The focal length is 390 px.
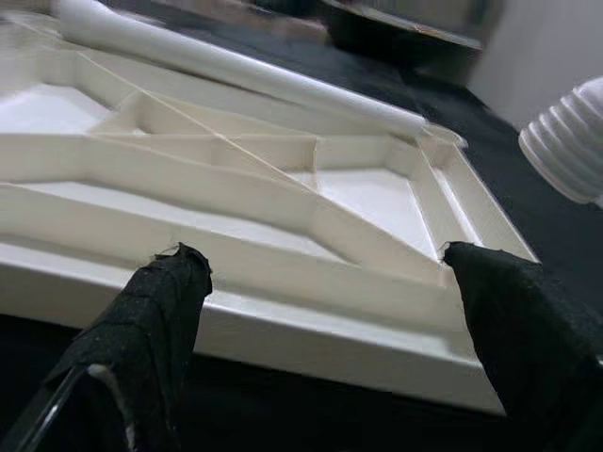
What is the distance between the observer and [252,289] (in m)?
0.153

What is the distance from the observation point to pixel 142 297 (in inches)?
2.81

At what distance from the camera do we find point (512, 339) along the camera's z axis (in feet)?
0.249

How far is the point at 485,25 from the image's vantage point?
2.957ft

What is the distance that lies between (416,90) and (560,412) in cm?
82.6

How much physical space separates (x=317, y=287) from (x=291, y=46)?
0.777m

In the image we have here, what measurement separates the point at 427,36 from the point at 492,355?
0.959 metres

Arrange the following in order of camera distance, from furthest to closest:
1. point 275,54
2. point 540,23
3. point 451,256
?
point 540,23, point 275,54, point 451,256

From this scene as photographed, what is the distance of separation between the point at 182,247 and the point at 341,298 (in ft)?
0.256

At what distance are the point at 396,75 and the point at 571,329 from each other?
0.878 metres

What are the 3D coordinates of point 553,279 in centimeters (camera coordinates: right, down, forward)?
(4.8, 1.0, 7.5)

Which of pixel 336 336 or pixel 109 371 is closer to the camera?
pixel 109 371

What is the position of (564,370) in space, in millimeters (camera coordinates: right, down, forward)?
(42, 23, 63)

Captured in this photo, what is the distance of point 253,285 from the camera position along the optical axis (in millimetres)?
154

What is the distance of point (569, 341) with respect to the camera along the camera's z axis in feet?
0.205

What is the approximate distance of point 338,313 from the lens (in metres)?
0.155

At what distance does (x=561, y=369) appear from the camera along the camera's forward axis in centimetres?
6.4

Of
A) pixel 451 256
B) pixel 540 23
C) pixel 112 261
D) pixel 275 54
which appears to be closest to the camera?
pixel 451 256

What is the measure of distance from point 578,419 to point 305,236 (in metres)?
0.164

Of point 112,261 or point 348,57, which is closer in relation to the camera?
point 112,261

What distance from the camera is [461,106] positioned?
81.2 centimetres

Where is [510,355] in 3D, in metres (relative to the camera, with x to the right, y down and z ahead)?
(0.040, 0.026, 0.076)

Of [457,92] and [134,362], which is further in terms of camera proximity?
[457,92]
